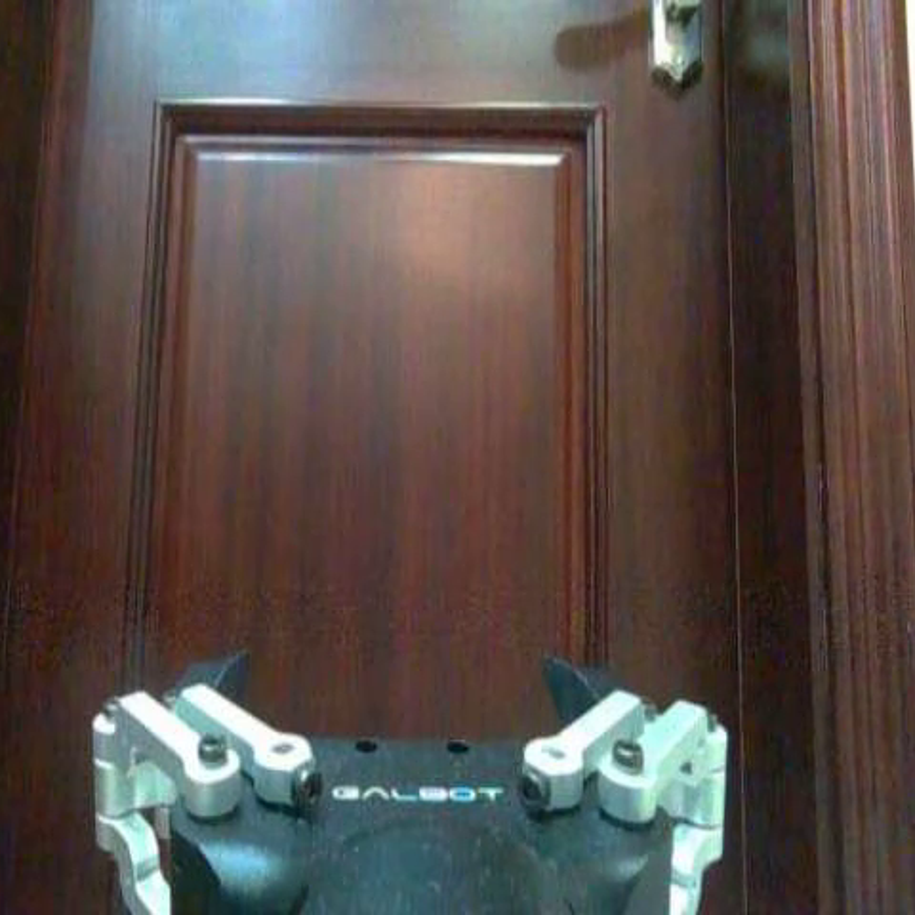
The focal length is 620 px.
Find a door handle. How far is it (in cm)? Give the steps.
Position in the image: (687, 67)
Edge pixels: (650, 45), (700, 45)
Size in pixels = 700 − 650 = 50 px
Physical size ≈ 4.6 cm
Depth = focal length × physical size ÷ size in pixels = 620 × 4.6 ÷ 50 = 57.0 cm
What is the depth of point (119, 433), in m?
0.587
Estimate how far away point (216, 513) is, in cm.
57.9
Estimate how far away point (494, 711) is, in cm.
55.2
